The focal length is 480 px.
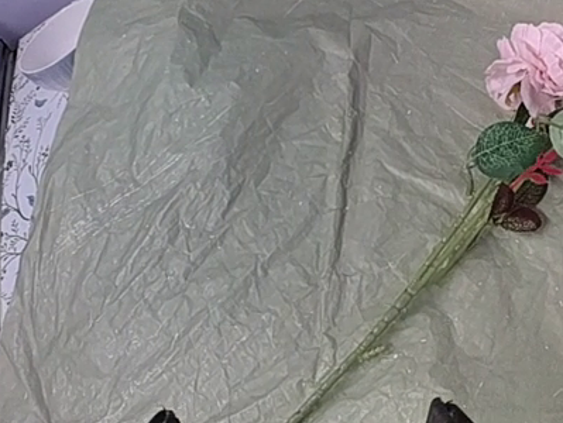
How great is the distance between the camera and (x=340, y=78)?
33.8cm

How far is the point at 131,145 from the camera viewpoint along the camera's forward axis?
357mm

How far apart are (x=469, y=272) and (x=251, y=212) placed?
5.54 inches

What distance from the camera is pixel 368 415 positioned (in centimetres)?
22.5

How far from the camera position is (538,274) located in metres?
0.233

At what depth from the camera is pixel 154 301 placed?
0.305m

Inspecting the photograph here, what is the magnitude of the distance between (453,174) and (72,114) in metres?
0.322

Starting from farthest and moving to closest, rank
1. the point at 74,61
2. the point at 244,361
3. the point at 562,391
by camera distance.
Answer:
the point at 74,61, the point at 244,361, the point at 562,391

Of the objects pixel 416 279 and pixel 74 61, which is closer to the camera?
pixel 416 279

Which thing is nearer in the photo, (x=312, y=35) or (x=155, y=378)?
(x=155, y=378)

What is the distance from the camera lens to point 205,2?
37.0 centimetres

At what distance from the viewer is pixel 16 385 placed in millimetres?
308

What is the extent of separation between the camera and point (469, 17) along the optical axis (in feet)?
1.131

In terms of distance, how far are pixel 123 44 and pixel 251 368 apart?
290mm

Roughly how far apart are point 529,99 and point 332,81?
14.7 centimetres

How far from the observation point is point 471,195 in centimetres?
25.0

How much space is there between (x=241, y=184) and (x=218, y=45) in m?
0.119

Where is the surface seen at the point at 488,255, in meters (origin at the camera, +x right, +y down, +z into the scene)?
(0.114, 0.025, 0.248)

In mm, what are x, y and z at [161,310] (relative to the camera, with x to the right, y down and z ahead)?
(-77, 64, 300)

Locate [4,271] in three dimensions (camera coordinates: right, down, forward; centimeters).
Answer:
(-25.0, 5.6, 38.5)

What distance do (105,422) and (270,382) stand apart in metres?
0.116

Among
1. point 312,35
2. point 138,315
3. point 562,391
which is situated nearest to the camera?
point 562,391

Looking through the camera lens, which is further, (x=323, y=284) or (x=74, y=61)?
(x=74, y=61)
